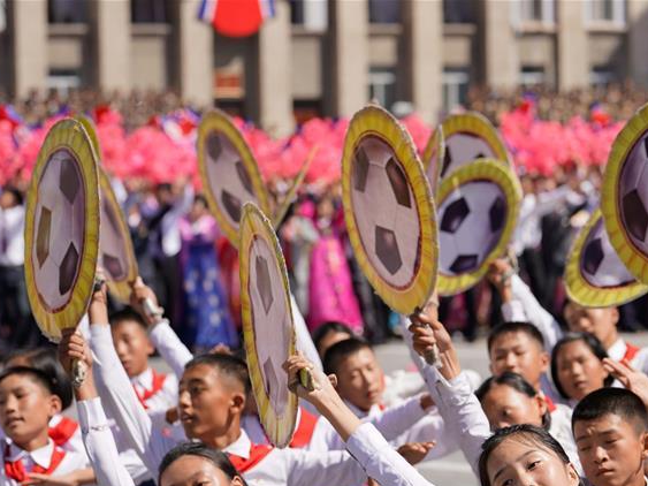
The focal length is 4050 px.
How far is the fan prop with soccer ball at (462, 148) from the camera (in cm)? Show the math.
Endpoints: (422, 158), (502, 138)
Real size ≈ 36.1 cm
Size in the image = √((502 − 422)² + (158 − 138)²) = 82 px
Depth = focal length × real size ÷ size in the image = 4050 × 36.1 ÷ 82 = 1783.0 cm
